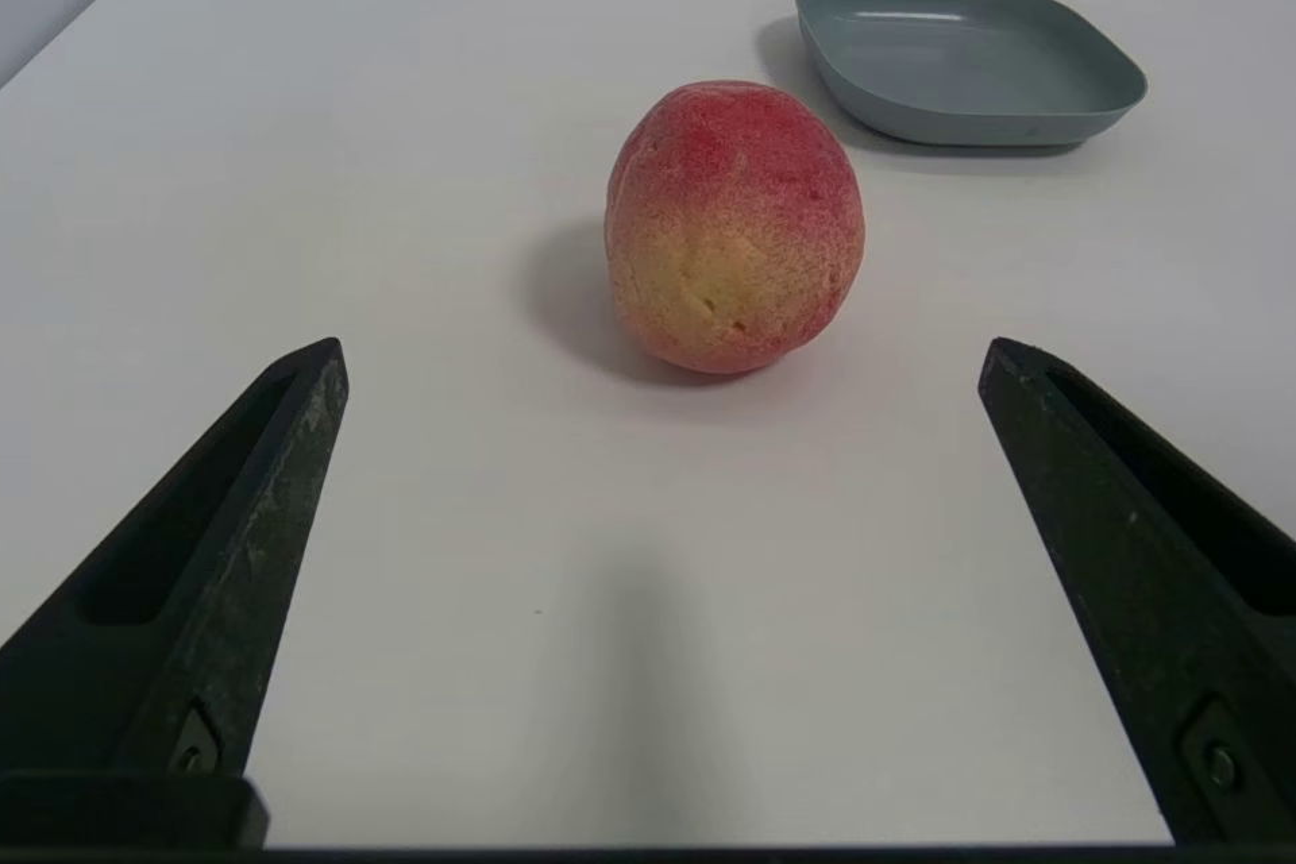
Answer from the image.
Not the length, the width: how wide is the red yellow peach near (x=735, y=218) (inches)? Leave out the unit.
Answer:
2.6
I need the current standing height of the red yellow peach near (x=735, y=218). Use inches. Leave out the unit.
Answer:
2.8
